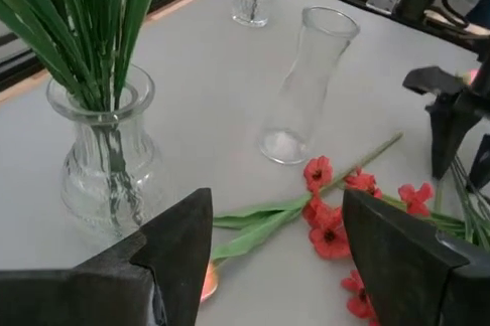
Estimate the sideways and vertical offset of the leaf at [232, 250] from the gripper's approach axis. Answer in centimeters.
2.3 cm to the left, 10.4 cm down
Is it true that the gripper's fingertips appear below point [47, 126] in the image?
yes
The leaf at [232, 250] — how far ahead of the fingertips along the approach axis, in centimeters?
approx. 11.2 cm
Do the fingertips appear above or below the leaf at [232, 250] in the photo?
above
